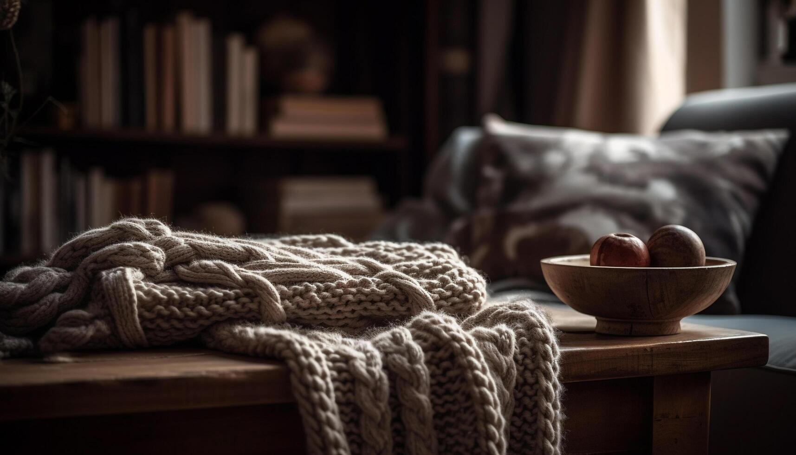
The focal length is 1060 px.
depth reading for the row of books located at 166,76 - 2.2 m
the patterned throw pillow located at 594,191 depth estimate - 1.6 m
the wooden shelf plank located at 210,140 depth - 2.2 m
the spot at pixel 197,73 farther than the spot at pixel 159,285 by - 1.1 m
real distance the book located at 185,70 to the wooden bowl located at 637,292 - 1.3 m
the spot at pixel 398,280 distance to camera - 1.2 m
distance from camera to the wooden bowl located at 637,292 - 1.2 m
